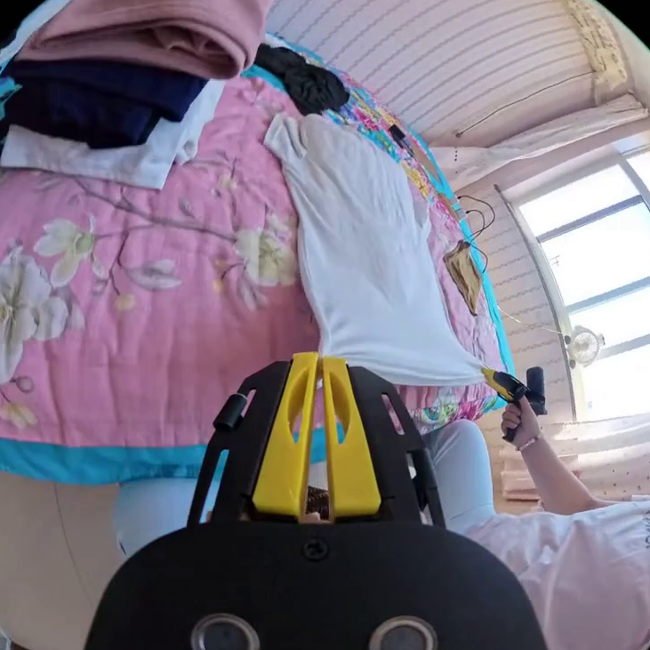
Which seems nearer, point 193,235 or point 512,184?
point 193,235

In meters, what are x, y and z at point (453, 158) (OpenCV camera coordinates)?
(0.979, -1.317, 1.578)

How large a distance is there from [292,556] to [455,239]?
1.147 m

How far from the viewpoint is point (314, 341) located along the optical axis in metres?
0.306

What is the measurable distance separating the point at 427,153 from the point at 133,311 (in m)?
1.906

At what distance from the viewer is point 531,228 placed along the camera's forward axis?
153.1cm

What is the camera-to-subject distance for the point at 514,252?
1.508 m

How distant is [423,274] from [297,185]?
34.8 centimetres

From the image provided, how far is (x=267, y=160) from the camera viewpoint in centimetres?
36.4

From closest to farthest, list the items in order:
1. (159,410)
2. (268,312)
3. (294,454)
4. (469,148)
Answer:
(294,454) < (159,410) < (268,312) < (469,148)

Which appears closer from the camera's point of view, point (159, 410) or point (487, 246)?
point (159, 410)

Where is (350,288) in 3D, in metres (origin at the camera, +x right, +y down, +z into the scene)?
(0.038, -0.055, 0.373)

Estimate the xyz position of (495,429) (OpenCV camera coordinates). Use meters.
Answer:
(1.214, 0.702, 1.424)

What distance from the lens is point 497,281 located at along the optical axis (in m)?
1.596

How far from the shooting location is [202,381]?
0.211 meters

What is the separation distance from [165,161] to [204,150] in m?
0.099

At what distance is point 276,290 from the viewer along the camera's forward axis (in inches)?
11.56

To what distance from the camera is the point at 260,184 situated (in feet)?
1.095

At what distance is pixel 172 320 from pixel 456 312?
692mm

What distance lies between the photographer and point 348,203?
472mm

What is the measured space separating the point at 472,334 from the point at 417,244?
360 mm

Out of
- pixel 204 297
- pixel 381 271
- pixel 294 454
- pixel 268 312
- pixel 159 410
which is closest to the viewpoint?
pixel 294 454

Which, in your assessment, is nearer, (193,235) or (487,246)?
(193,235)
